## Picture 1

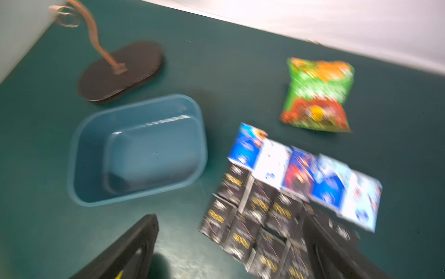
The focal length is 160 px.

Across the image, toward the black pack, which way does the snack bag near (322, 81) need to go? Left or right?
left
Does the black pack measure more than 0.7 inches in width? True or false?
true
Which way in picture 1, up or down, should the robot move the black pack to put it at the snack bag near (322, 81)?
up
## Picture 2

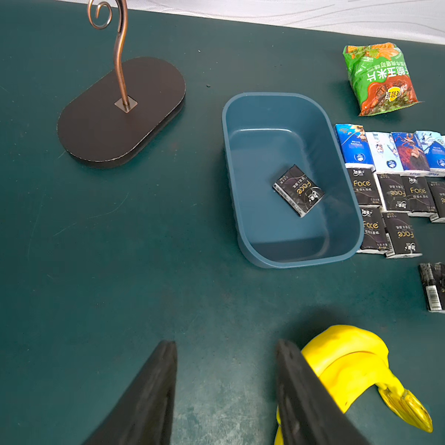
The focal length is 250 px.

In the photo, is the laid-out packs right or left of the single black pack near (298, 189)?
right
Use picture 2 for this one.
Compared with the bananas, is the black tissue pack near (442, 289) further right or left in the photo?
right
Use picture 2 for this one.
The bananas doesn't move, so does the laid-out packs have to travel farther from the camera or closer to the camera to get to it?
closer
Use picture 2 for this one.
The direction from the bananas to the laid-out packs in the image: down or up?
up
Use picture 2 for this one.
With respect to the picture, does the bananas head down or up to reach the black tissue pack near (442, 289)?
up
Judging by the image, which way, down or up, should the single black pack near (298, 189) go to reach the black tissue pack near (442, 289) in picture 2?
down
